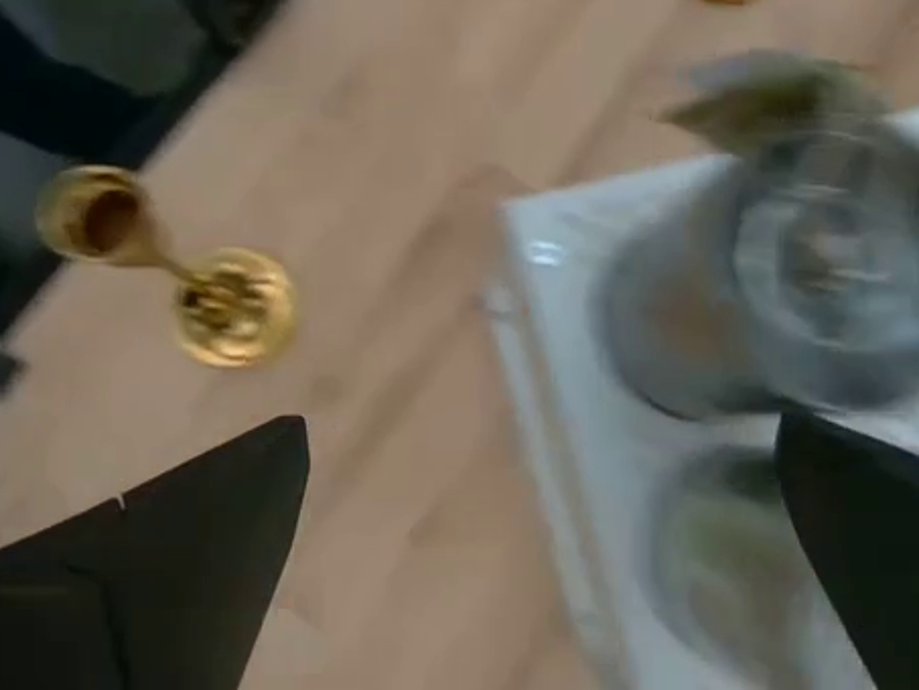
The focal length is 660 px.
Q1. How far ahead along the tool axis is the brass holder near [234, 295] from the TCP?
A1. The brass holder near [234, 295]: 250 millimetres.

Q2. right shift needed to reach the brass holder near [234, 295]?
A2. No

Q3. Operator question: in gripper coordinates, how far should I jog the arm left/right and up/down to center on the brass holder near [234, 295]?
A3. It's 148 millimetres left and 55 millimetres down.

